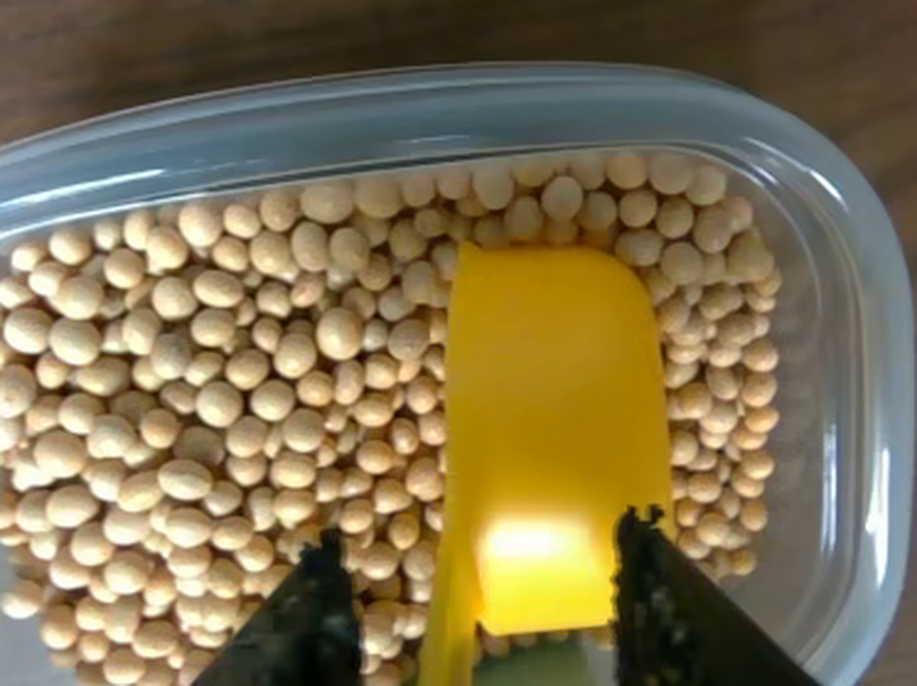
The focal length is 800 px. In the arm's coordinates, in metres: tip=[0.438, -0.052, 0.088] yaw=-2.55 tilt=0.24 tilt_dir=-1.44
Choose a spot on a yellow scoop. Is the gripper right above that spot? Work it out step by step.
Yellow scoop: pixel (559, 456)
Going straight down, the gripper lands at: (447, 542)
Gap right in the picture ≈ 0.016 m
Gap up in the picture ≈ 0.012 m
Picture right, in the arm's axes = (cos(yaw), sin(yaw)) = (cos(-2.55), sin(-2.55)) = (-0.830, -0.558)
Picture up, in the arm's axes = (-sin(yaw), cos(yaw)) = (0.558, -0.830)
Move = gap right * picture right + gap up * picture up = 0.016 * (-0.830, -0.558) + 0.012 * (0.558, -0.830) = (-0.007, -0.019) m
New position = tip + move = (0.438, -0.052) + (-0.007, -0.019) = (0.431, -0.071) m
Length of the move = sqrt((-0.007)^2 + (-0.019)^2) = 0.02025 m
Lined up (within 0.02 m)? 0.02025 >= 0.02, so no
